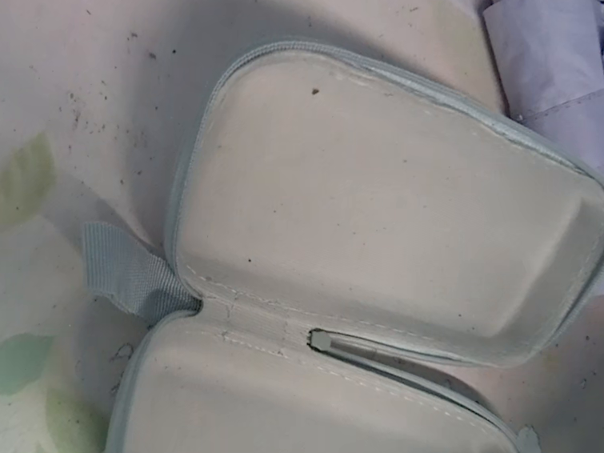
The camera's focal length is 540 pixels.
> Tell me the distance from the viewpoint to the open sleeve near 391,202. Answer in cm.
20.7 centimetres.
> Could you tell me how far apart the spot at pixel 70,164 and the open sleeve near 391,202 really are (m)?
0.114 metres.
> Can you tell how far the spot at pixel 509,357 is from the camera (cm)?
24.7 centimetres.
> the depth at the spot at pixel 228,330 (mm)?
185 millimetres.
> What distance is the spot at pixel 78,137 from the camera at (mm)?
165 millimetres.
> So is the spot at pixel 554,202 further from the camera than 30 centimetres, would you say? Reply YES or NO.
NO.
